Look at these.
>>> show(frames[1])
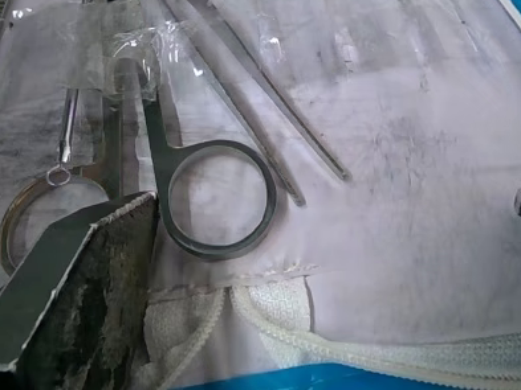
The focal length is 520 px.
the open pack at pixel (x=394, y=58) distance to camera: 4.3 inches.
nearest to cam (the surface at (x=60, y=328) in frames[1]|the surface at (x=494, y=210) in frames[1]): The surface at (x=60, y=328) in frames[1].
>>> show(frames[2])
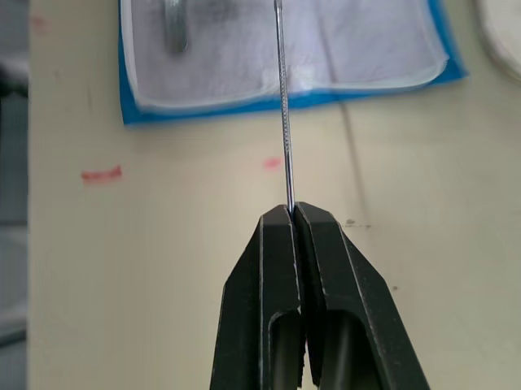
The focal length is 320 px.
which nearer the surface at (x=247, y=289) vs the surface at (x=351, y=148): The surface at (x=247, y=289).
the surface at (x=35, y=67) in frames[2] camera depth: 7.6 inches.
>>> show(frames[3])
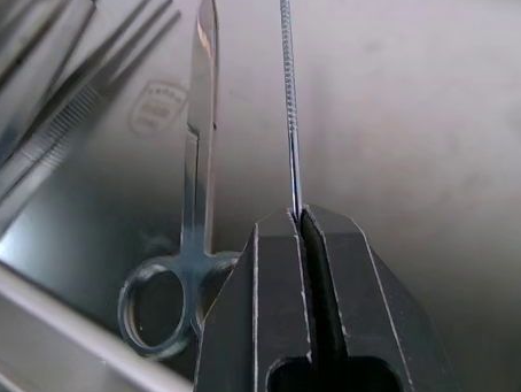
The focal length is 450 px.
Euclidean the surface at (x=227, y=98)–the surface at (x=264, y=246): 3.3 inches.
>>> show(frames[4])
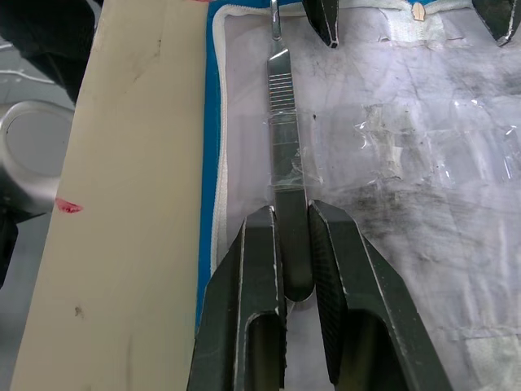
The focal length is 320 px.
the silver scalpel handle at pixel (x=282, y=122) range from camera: 4.3 inches.
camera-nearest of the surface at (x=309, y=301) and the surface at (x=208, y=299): The surface at (x=208, y=299).
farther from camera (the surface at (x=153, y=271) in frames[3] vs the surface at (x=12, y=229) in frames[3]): The surface at (x=12, y=229) in frames[3].
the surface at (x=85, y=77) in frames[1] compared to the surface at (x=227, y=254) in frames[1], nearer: The surface at (x=227, y=254) in frames[1].
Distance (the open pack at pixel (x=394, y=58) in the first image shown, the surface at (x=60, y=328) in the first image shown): 3.3 inches.
